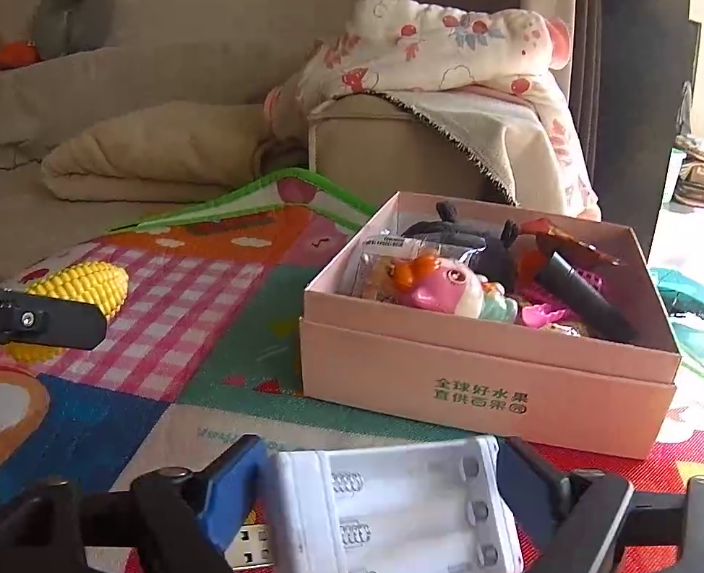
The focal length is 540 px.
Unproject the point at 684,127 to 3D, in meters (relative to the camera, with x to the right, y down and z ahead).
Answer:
(2.142, -1.072, 2.931)

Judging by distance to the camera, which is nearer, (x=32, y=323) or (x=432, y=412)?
(x=32, y=323)

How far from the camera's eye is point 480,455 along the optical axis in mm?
129

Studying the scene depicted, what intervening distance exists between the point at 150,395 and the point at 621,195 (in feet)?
3.277

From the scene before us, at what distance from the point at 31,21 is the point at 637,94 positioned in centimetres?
171.9

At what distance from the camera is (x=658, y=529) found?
0.076m

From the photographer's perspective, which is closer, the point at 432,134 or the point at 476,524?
the point at 476,524

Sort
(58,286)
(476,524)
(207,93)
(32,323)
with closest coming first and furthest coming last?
(476,524)
(32,323)
(58,286)
(207,93)

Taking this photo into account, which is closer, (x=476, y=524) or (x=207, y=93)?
(x=476, y=524)

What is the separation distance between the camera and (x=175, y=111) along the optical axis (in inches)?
35.63

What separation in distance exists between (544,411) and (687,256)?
2181 millimetres

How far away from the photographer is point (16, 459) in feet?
0.799

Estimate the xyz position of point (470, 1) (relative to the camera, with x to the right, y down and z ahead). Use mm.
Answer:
(281, -703, 1169)

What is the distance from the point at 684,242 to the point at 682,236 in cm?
8.9

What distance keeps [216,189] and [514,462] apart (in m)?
0.734

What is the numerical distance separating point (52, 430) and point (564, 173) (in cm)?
56.0

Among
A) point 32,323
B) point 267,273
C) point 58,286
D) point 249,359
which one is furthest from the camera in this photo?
point 267,273

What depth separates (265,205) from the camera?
0.577 metres

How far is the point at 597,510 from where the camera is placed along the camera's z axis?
0.076 metres

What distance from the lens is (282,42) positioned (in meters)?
1.096

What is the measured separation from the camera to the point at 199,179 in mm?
773

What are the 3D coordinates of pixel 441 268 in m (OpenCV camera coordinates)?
(0.044, -0.009, 0.263)

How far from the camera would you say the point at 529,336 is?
0.240m
